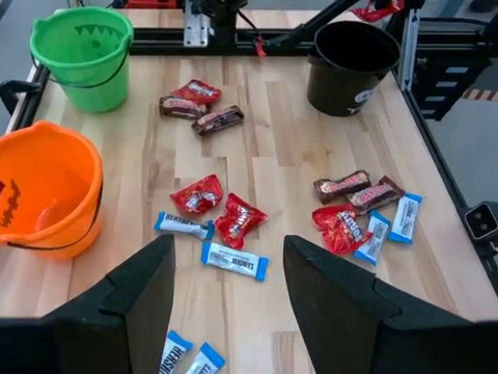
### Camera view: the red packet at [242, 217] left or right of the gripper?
Right.

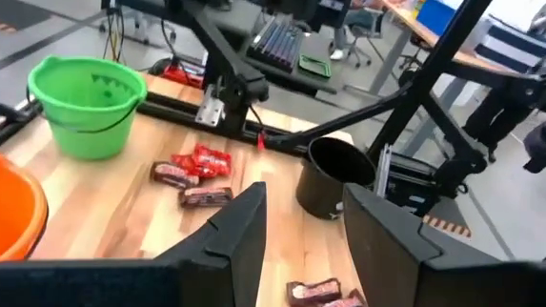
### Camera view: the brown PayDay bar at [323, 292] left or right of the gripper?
Right.

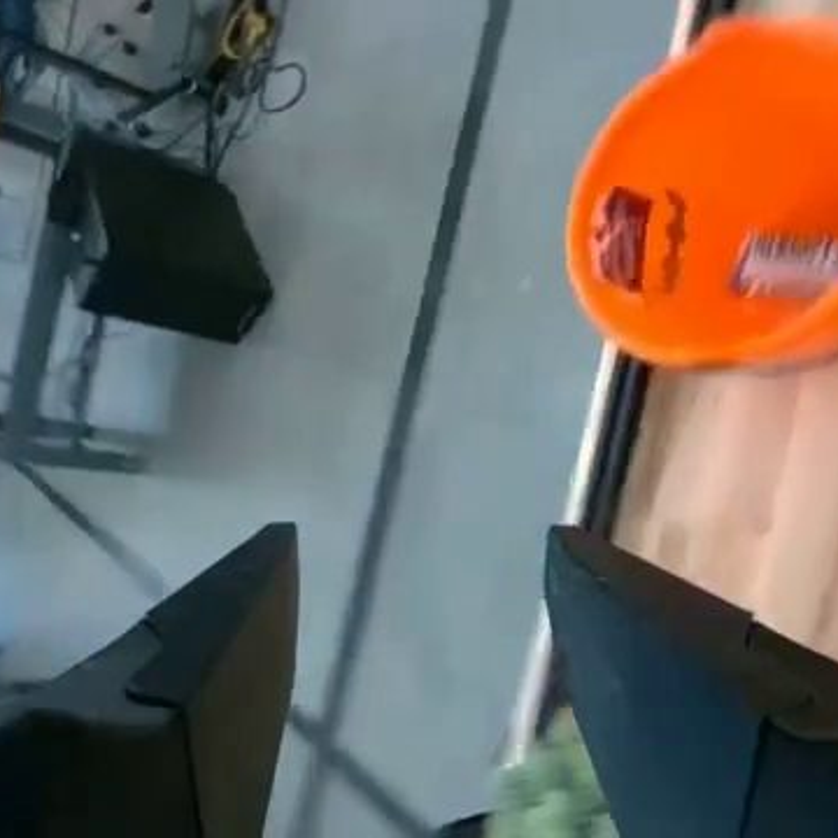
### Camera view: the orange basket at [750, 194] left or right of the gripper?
Right.

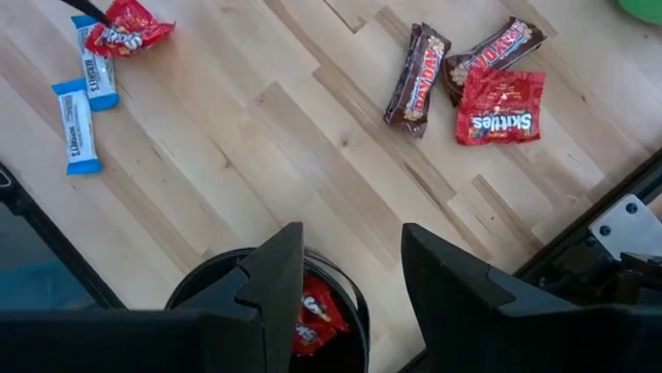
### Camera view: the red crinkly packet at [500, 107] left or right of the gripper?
Right.

